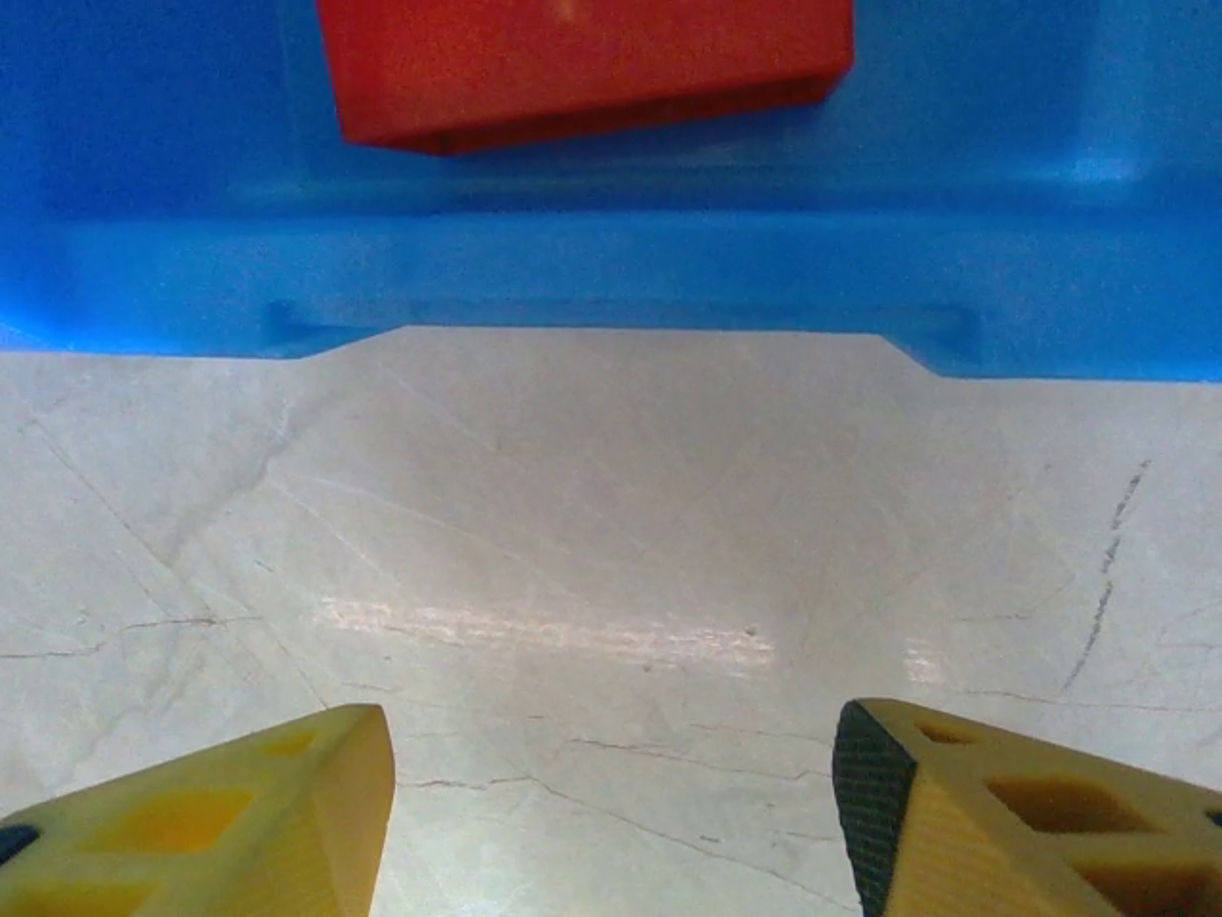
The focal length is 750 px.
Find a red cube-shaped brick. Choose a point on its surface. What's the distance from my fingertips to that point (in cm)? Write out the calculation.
Where the fingertips would meet: pixel (614, 744), depth ≈ 9.3 cm
Red cube-shaped brick: pixel (430, 75), depth ≈ 9.1 cm
Forward = object depth - fingertip depth = 9.1 - 9.3 = -0.2 cm
Right of the fingertips ≈ -2.2 cm
Down from the fingertips ≈ -8.2 cm
Straight-line distance = sqrt(forward^2 + right^2 + down^2) = sqrt((-0.2)^2 + (-2.2)^2 + (-8.2)^2) = 8.5 cm
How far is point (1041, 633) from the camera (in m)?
0.137
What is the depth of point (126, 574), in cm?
17.4
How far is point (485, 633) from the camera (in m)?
0.160
